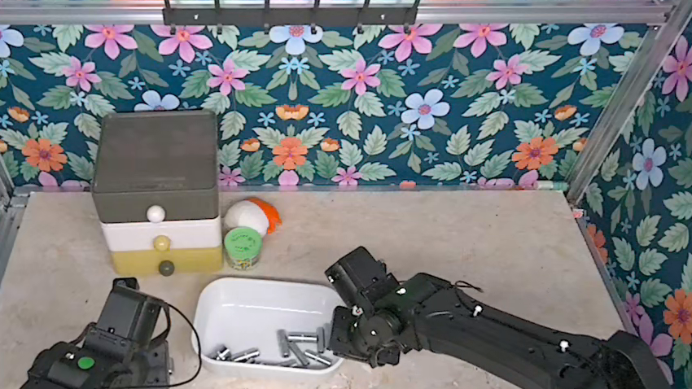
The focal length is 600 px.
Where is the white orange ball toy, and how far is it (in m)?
(254, 213), 1.127 m
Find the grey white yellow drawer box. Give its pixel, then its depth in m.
(156, 187), 0.942 m
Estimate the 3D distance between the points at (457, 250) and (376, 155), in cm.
24.6
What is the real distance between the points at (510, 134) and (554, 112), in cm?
8.4
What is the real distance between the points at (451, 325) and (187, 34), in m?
0.668
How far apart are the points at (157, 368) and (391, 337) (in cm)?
29.1
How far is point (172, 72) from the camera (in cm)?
106.1
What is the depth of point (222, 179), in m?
1.245
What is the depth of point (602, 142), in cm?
114.8
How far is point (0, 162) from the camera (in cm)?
120.9
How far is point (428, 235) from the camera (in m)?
1.158
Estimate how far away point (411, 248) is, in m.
1.149
